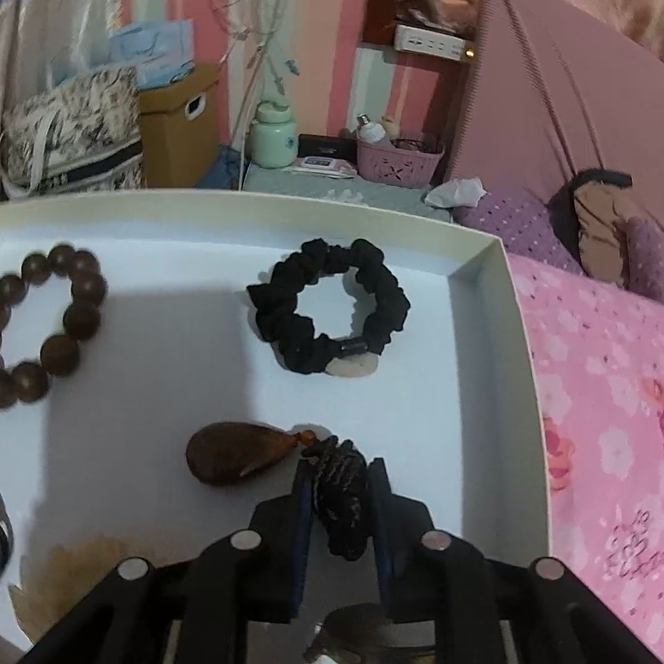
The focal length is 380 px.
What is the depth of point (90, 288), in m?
0.15
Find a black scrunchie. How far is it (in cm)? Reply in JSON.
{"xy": [387, 295], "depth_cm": 15.7}
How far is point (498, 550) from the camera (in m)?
0.12
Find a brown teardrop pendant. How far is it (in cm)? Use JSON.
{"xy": [233, 453], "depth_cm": 12.5}
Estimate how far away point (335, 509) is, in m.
0.11
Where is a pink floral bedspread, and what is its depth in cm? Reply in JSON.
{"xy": [642, 429], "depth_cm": 14.9}
